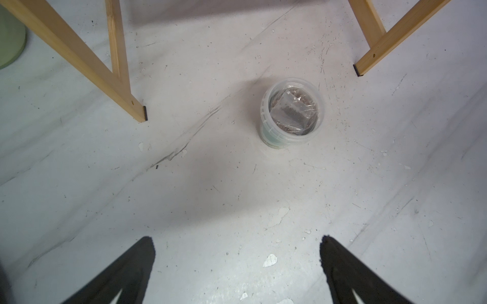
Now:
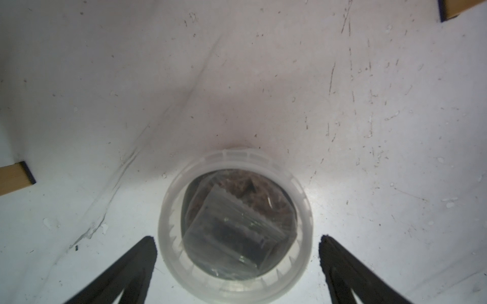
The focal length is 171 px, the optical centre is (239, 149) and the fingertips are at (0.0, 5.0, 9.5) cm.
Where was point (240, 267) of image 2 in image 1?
[295, 125]
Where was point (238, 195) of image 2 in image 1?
[295, 96]
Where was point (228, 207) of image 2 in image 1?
[292, 98]
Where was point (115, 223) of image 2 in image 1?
[193, 149]
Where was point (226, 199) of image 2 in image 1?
[291, 95]
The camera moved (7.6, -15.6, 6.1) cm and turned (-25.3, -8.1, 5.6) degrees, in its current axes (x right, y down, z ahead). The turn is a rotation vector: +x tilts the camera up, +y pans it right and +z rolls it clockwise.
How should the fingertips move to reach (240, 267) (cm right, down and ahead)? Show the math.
In image 1: (295, 125)
Lens distortion: small
With the camera's turn undone = (295, 125) rotated by (25.3, 8.1, -5.6) degrees = (331, 23)
Shift in y = 23 − 267 = -244 px
Pixels from centre = 23 − 149 = -126 px
Depth = (focal length × move down − pixels from centre × move ahead) / shift = (171 × (-15.6) − (-126) × 6.1) / (-244) = (-2667.6 − (-768.6)) / (-244) = -1899 / (-244) = 7.8 cm
Right of the camera ≈ 0.0 cm
Down from the camera ≈ 5.0 cm
Offset = (right, down, depth) − fingertips = (0.0, 5.0, 7.8) − (0.0, 5.0, 9.5) = (0.0, 0.0, -1.7) cm
Between the fingers? yes
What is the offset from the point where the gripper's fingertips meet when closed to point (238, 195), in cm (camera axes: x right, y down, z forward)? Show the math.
In image 1: (295, 96)
Lens distortion: small
With the camera's turn undone = (295, 96) rotated by (25.3, 8.1, -5.6) degrees = (335, -26)
Shift in y = -26 − 195 = -221 px
Pixels from centre = -26 − 149 = -175 px
Depth = (focal length × move down − pixels from centre × move ahead) / shift = (171 × (-15.6) − (-175) × 6.1) / (-221) = (-2667.6 − (-1067.5)) / (-221) = -1600.1 / (-221) = 7.2 cm
Right of the camera ≈ 0.0 cm
Down from the camera ≈ 1.8 cm
Offset = (right, down, depth) − fingertips = (0.0, 1.8, 7.2) − (0.0, 5.0, 9.5) = (0.0, -3.2, -2.3) cm
Between the fingers? no
